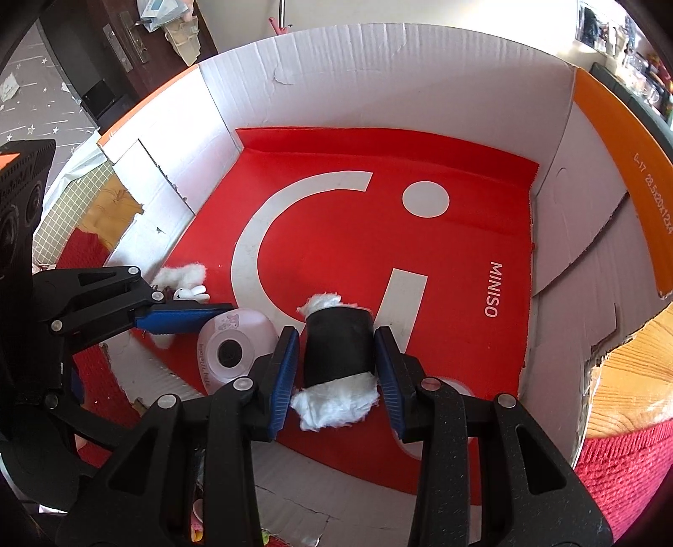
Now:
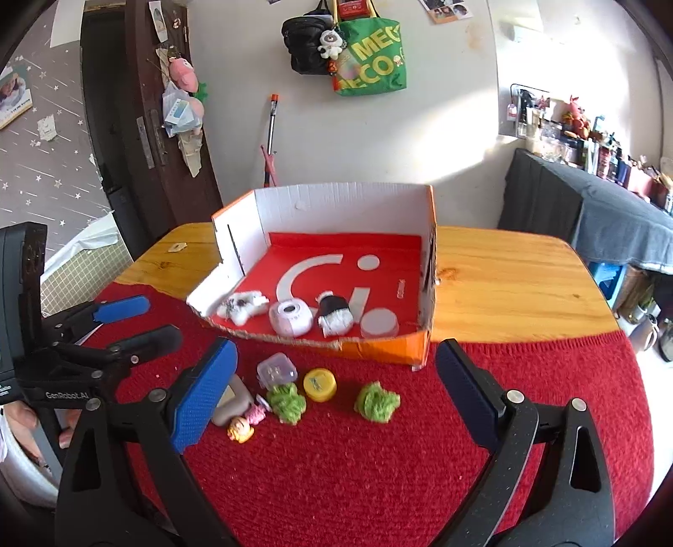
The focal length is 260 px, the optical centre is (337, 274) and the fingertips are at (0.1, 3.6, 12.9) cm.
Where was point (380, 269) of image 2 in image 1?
[450, 220]
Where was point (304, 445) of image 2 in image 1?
out of view
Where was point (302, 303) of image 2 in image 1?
[261, 333]
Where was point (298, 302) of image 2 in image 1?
[251, 331]
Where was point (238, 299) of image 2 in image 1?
[163, 286]
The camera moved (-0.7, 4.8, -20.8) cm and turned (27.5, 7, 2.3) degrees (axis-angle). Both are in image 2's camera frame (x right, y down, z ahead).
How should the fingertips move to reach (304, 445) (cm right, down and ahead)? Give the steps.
Same point in image 1: out of view, so can't triangulate
Estimated depth ≈ 18.8 cm
Right of the camera ≈ -2.9 cm
Down from the camera ≈ 14.8 cm
From the fingertips = (right, down, depth) - fingertips = (-2.9, 14.8, 18.8) - (0.1, 3.6, 12.9) = (-3.0, 11.2, 5.9) cm
Is that point where the fingertips would close? no
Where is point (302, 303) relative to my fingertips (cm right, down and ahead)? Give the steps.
Same point in image 1: (261, 333)
Lens distortion: small
Without the rotation = (261, 333) rotated by (-27.5, -7, -2.3) degrees = (202, 509)
Shift in y = 509 - 303 = 206 px
Pixels from centre = 509 - 274 = 235 px
Depth = (focal length * move down - pixels from centre * move ahead) / shift = (260 * 4.8 - 235 * (-20.8)) / 206 = (1248 - (-4888)) / 206 = 6136 / 206 = 29.8 cm
Right of the camera = (x - centre x) * depth / focal length = (302 - 337) * 29.8 / 260 = -4.0 cm
Down from the camera = (y - centre y) * depth / focal length = (303 - 274) * 29.8 / 260 = 3.3 cm
From the fingertips = (right, down, depth) - fingertips = (-4.0, 3.3, 29.8) - (0.1, 3.6, 12.9) = (-4.1, -0.3, 16.9) cm
Is that point where the fingertips would close? no
